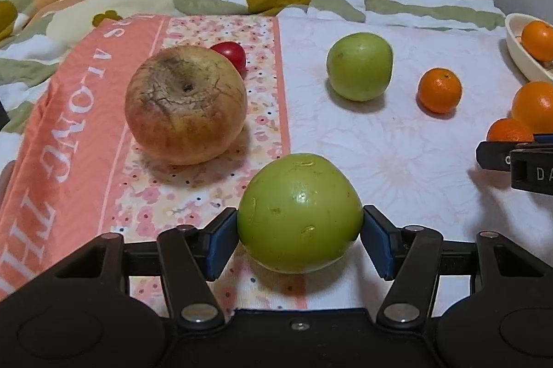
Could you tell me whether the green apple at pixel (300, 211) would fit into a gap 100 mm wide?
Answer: Yes
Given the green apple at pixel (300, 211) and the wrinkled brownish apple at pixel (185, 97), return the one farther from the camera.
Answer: The wrinkled brownish apple
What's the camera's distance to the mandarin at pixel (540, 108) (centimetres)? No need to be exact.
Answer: Approximately 24 cm
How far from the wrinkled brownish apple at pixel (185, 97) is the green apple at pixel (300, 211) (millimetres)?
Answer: Approximately 88 mm
